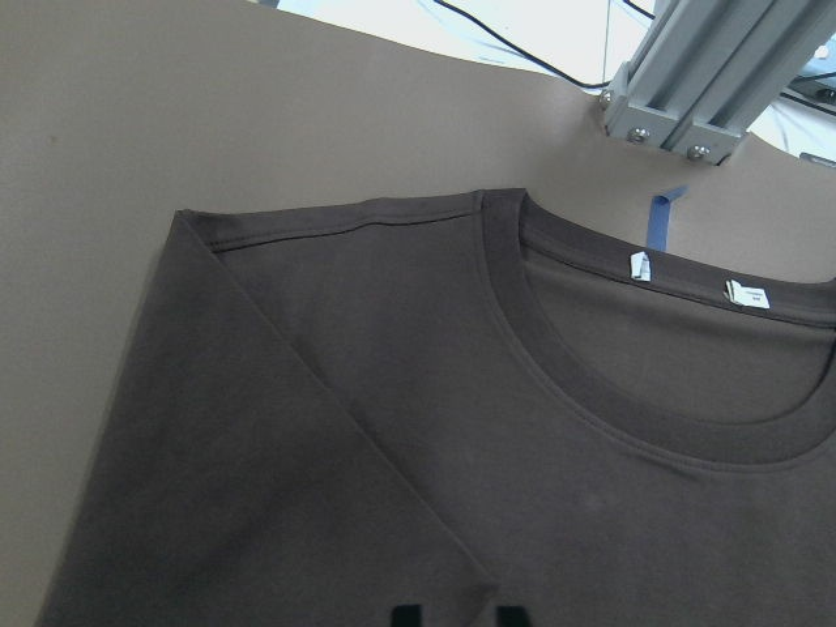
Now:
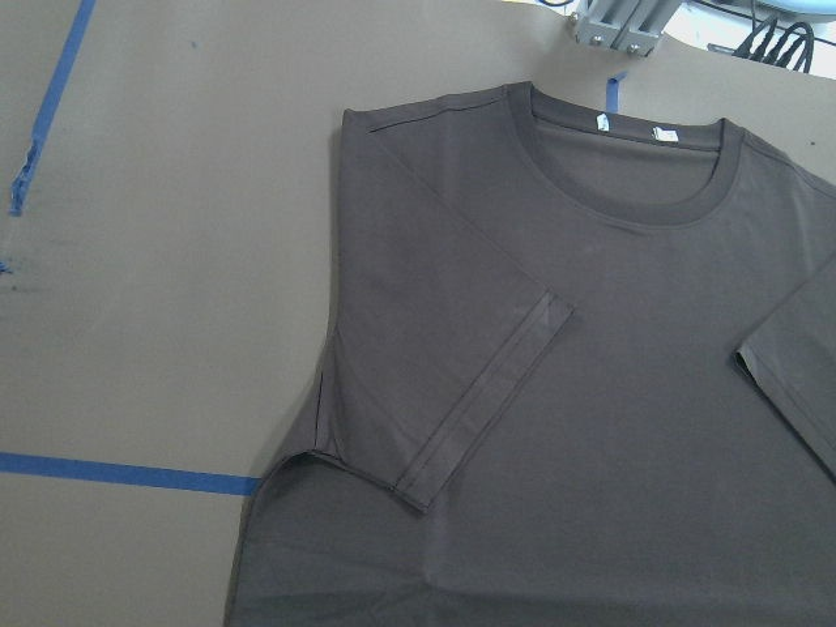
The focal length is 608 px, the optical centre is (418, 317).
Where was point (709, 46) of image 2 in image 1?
[804, 156]
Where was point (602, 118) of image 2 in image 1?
[640, 258]
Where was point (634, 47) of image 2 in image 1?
[699, 150]
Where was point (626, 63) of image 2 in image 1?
[685, 173]
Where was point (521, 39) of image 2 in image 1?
[518, 124]
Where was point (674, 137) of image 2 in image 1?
[762, 301]
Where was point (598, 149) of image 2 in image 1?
[629, 311]
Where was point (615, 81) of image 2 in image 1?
[666, 201]
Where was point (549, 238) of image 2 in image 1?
[520, 474]
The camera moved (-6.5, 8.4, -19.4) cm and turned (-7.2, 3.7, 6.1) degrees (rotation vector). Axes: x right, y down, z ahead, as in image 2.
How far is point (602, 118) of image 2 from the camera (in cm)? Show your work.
Same point in image 1: (640, 258)
Lens distortion: small
Corrected for the turn = (640, 258) rotated by (7.2, -3.7, -6.1) degrees = (589, 160)
Parallax in y = 160 − 118 = 42 px
Pixels from centre = 160 − 317 = -157 px
Depth = (focal length × move down − pixels from centre × move ahead) / parallax = (608 × 8.4 − (-157) × (-19.4)) / 42 = (5107.2 − 3045.8) / 42 = 2061.4 / 42 = 49.1 cm
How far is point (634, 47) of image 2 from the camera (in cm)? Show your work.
Same point in image 1: (699, 150)
Lens distortion: small
Corrected for the turn = (699, 150) rotated by (7.2, -3.7, -6.1) degrees = (641, 42)
Parallax in x = 641 − 634 = 7 px, too small to triangulate
Estimated depth ≈ 49.7 cm
